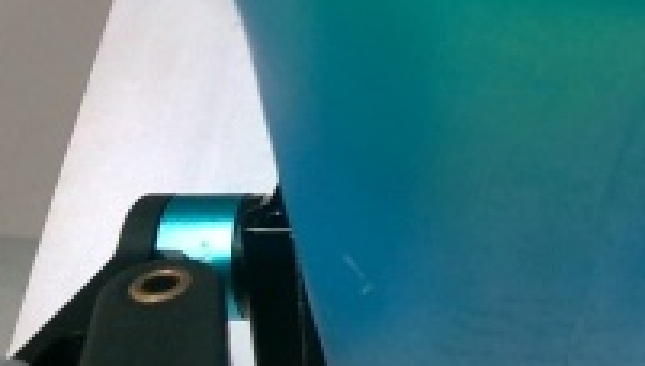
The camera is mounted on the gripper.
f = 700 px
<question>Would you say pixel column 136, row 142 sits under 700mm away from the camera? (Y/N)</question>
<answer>Y</answer>
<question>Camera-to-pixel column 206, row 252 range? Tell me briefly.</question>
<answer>87mm, roughly.</answer>
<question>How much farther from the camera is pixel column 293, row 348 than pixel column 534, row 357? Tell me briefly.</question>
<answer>25mm, approximately.</answer>
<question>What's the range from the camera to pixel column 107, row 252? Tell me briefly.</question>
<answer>That's 258mm.</answer>
